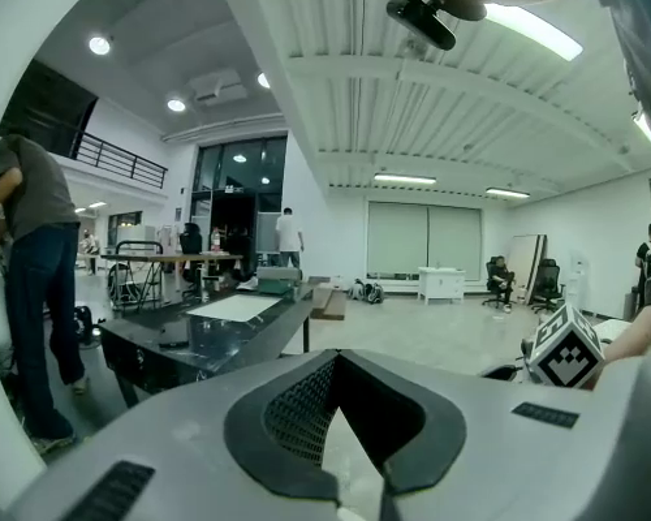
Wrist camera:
Query: Estimate depth: the spot at (162, 309). Roughly is fine.
Result: Approx. 66 cm
Query: Any idea how far the spot at (419, 159) is from the spot at (492, 279)? Roughly is fine.
Result: Approx. 313 cm
Query: whats closer to the camera the spot at (362, 276) or the spot at (380, 102)
Result: The spot at (380, 102)
Query: camera to the spot at (167, 327) longer than camera to the spot at (298, 99)? Answer yes or no.
Result: No
Query: How much distance separates the camera from the spot at (492, 279)? Roughly is fine.
Result: Approx. 359 cm
Query: what is distance of the spot at (419, 159) to the camera
Roughly is fine.
Result: Approx. 314 cm
Query: For the log: distance between the spot at (167, 327) and the spot at (362, 276)? Roughly is fine.
Result: Approx. 485 cm
